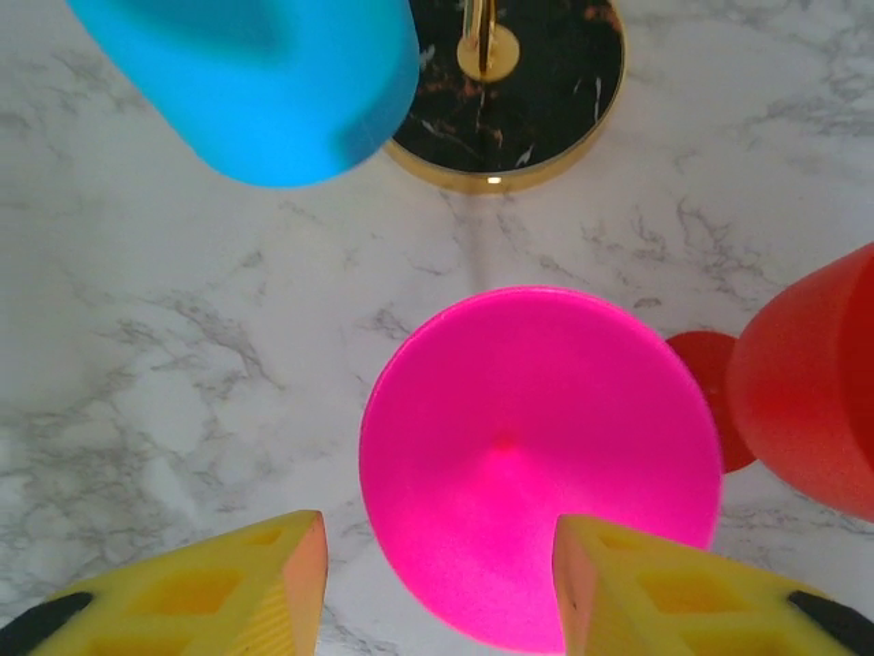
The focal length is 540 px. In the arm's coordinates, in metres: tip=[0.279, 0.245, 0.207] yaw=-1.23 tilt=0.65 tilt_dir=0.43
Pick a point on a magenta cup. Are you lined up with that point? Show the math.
Magenta cup: pixel (533, 406)
Going straight down, the gripper lands at: (452, 511)
Gap right in the picture ~ 0.021 m
Gap up in the picture ~ 0.026 m
Picture right, in the arm's axes = (cos(yaw), sin(yaw)) = (cos(-1.23), sin(-1.23)) = (0.334, -0.942)
Picture up, in the arm's axes = (-sin(yaw), cos(yaw)) = (0.942, 0.334)
Move = gap right * picture right + gap up * picture up = 0.021 * (0.334, -0.942) + 0.026 * (0.942, 0.334) = (0.032, -0.011) m
Target = tip + move = (0.279, 0.245) + (0.032, -0.011) = (0.311, 0.234) m
Length of the move = sqrt(0.032**2 + (-0.011)**2) = 0.034 m
Lined up (within 0.02 m)? 0.034 >= 0.02, so no
